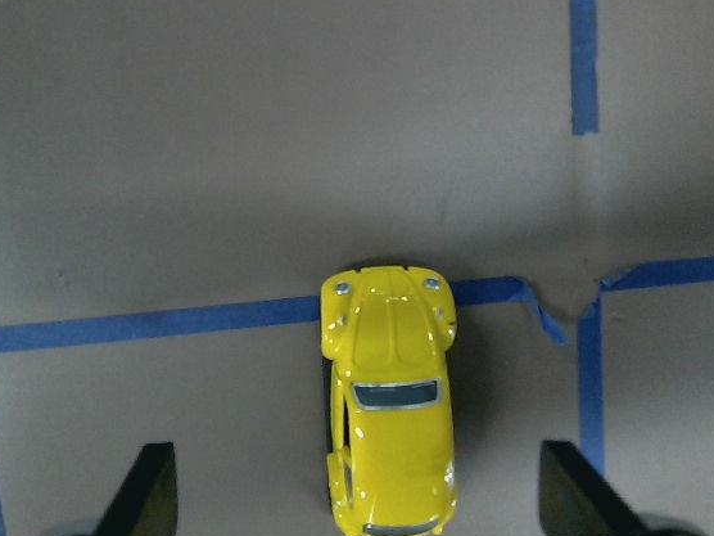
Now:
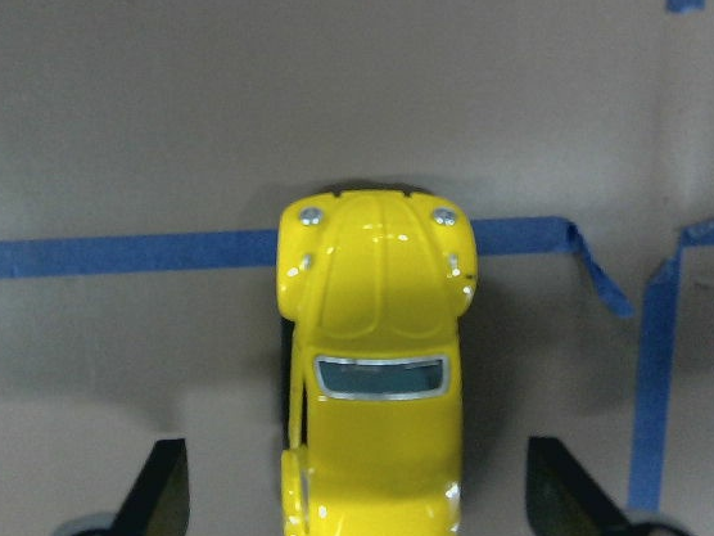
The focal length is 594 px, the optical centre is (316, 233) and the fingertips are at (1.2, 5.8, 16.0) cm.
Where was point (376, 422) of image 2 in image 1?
[395, 425]
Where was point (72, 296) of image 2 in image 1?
[173, 351]
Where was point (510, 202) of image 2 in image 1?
[478, 268]
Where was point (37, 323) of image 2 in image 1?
[148, 372]
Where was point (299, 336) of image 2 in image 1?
[339, 370]
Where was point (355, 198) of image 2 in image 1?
[371, 273]
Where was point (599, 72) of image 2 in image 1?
[531, 178]
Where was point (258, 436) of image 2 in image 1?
[309, 445]
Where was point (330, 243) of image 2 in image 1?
[357, 305]
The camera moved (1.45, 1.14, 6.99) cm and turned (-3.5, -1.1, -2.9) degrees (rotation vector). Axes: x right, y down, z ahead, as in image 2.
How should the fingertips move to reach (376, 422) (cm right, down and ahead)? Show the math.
Match in image 1: (395, 425)
Lens distortion: small
Corrected for the turn = (395, 425) rotated by (3.5, 1.1, 2.9) degrees = (396, 390)
Parallax in y = 390 − 422 = -32 px
Pixels from centre = 390 − 233 = 157 px
Depth = (focal length × move down − pixels from centre × move ahead) ÷ parallax = (594 × 1.14 − 157 × 6.99) ÷ (-32) = (677.16 − 1097.43) ÷ (-32) = -420.27 ÷ (-32) = 13.1 cm
Right of the camera = (x − centre x) × depth ÷ focal length = (376 − 316) × 13.1 ÷ 594 = 1.3 cm
Down from the camera = (y − centre y) × depth ÷ focal length = (422 − 233) × 13.1 ÷ 594 = 4.2 cm
Offset = (right, down, depth) − fingertips = (1.3, 4.2, 13.1) − (1.2, 5.8, 16.0) = (0.1, -1.6, -2.9) cm
Between the fingers? no
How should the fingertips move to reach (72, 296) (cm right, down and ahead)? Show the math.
Match in image 1: (173, 351)
Lens distortion: small
Corrected for the turn = (173, 351) rotated by (3.5, 1.1, 2.9) degrees = (182, 306)
Parallax in x = 182 − 72 = 110 px
Pixels from centre = 182 − 316 = -134 px
Depth = (focal length × move right − pixels from centre × move ahead) ÷ parallax = (594 × 1.45 − (-134) × 6.99) ÷ 110 = (861.3 − (-936.66)) ÷ 110 = 1797.96 ÷ 110 = 16.3 cm
Right of the camera = (x − centre x) × depth ÷ focal length = (72 − 316) × 16.3 ÷ 594 = -6.7 cm
Down from the camera = (y − centre y) × depth ÷ focal length = (296 − 233) × 16.3 ÷ 594 = 1.7 cm
Offset = (right, down, depth) − fingertips = (-6.7, 1.7, 16.3) − (1.2, 5.8, 16.0) = (-7.9, -4.1, 0.3) cm
Between the fingers? no
